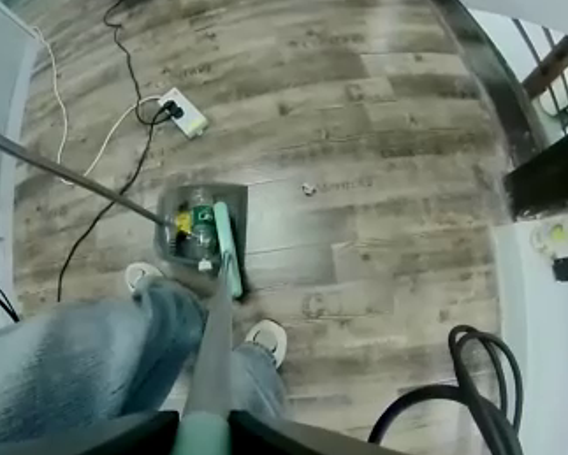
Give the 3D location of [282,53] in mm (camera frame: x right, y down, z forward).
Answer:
(22, -628, 934)

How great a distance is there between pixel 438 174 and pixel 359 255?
1.174ft

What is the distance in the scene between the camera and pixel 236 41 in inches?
37.83

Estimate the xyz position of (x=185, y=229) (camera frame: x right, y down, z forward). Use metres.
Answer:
(-0.282, -0.002, 0.745)

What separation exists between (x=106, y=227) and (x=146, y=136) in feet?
1.192

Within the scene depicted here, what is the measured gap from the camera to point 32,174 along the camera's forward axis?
2.886 ft

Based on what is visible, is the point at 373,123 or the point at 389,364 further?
the point at 373,123

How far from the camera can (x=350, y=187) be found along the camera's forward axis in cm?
80.7

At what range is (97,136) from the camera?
89.5cm

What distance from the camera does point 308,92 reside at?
0.888 meters

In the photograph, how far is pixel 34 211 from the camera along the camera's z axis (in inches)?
32.87

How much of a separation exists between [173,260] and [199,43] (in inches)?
34.57

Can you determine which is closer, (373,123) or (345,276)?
(345,276)

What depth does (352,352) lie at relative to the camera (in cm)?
69.8

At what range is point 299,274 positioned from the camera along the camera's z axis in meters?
0.750

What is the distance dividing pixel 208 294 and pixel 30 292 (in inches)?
31.73

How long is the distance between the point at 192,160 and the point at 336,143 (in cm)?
45.0

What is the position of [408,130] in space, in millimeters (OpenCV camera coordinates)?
(394, -305, 848)

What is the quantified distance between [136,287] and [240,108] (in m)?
0.687

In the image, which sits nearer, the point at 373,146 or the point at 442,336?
the point at 442,336

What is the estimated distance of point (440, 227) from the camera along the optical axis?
0.776 meters
